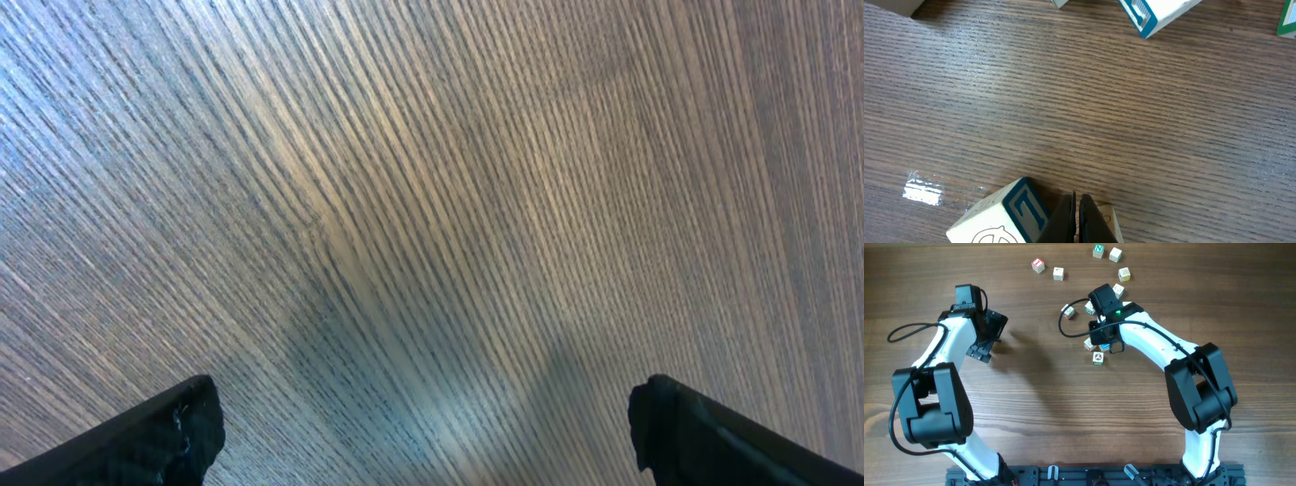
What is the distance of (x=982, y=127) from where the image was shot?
0.397 feet

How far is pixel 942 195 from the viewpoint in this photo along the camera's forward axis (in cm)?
12.9

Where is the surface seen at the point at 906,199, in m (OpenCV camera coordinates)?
(-0.098, 0.044, 0.131)

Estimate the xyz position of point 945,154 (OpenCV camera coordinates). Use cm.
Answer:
(-7.3, 1.8, 12.5)

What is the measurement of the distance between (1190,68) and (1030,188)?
0.318 ft

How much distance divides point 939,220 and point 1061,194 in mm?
73

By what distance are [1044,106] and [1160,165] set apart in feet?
0.211

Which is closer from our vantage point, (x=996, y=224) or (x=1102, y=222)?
(x=1102, y=222)

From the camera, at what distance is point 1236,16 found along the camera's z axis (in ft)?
0.338

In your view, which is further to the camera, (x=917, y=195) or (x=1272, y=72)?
(x=917, y=195)

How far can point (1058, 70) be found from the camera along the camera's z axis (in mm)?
113

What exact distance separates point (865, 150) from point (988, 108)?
7.8cm

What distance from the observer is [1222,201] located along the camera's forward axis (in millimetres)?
115

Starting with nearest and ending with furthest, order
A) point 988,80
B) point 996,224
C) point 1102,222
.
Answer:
point 1102,222 < point 996,224 < point 988,80

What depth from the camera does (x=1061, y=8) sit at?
109 millimetres

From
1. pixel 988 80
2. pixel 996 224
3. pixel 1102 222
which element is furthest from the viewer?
pixel 988 80

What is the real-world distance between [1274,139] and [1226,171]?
0.025 meters

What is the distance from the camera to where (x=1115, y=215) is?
0.120 m

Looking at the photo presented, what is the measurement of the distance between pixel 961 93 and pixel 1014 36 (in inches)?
1.58

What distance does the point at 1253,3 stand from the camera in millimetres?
102

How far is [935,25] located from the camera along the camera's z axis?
0.380 feet

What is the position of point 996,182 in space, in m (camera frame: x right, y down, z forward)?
(-0.044, 0.033, 0.125)

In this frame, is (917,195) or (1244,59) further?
(917,195)
